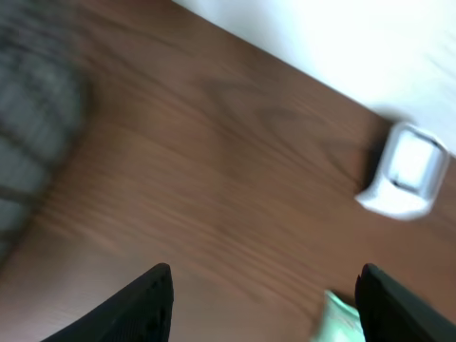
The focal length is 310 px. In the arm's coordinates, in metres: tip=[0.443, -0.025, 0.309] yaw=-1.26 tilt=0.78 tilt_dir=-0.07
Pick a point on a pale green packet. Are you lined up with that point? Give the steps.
Pale green packet: at (341, 329)
Where the gripper would land if it went straight down: (174, 259)
Error right in the picture ~ 0.216 m
Error up in the picture ~ -0.088 m
Picture right, in the arm's axes = (cos(yaw), sin(yaw)) = (cos(-1.26), sin(-1.26)) = (0.306, -0.952)
Picture up, in the arm's axes = (-sin(yaw), cos(yaw)) = (0.952, 0.306)
Move = error right * picture right + error up * picture up = 0.216 * (0.306, -0.952) + (-0.088) * (0.952, 0.306) = (-0.018, -0.233) m
New position = tip + move = (0.443, -0.025) + (-0.018, -0.233) = (0.425, -0.258) m
Distance to move = sqrt((-0.018)**2 + (-0.233)**2) = 0.234 m
Lined up (within 0.02 m)? 0.234 >= 0.02, so no
